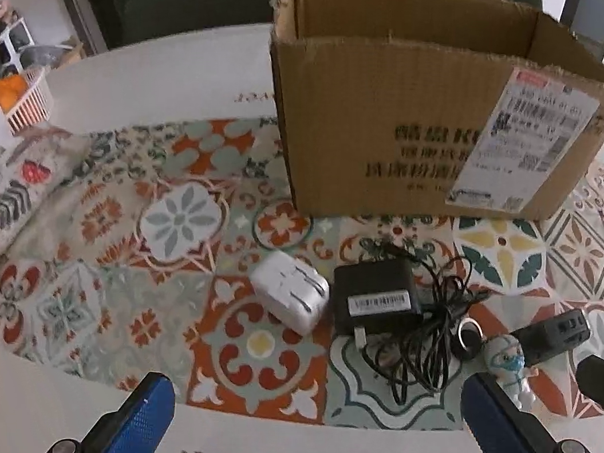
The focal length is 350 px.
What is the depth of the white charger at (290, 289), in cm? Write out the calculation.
Real size ≈ 4.9 cm
Opposite edges: (259, 263), (321, 314)
Size in the image = √((321 − 259)² + (314 − 263)²) = 80 px
Depth = focal length × real size ÷ size in the image = 350 × 4.9 ÷ 80 = 21.4 cm
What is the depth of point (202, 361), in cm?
23.1
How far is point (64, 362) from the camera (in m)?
0.231
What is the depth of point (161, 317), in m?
0.248
